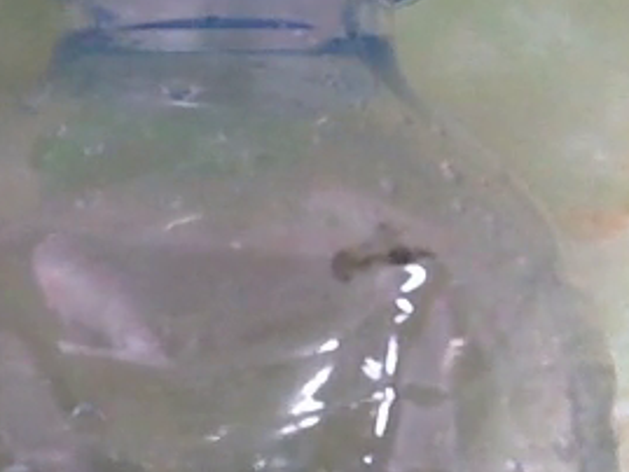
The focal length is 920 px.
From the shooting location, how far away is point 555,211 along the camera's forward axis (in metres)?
0.107

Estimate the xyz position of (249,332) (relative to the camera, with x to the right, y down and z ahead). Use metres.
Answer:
(-0.004, 0.006, 0.061)

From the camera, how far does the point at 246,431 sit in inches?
2.36

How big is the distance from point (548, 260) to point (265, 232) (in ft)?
0.172

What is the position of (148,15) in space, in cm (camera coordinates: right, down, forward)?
(-1.4, -1.8, 7.5)

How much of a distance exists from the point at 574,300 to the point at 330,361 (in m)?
0.053

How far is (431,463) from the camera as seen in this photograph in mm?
64

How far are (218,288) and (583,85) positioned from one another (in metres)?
0.061

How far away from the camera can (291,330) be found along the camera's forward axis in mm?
62

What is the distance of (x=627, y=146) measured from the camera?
0.354 feet

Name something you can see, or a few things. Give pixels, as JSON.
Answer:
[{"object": "blue-capped clear bottle", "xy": [227, 412]}]

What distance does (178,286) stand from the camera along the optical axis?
2.38 inches

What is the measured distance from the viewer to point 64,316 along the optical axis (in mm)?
59

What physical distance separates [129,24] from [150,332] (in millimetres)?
29

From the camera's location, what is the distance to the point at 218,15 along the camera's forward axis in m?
0.074
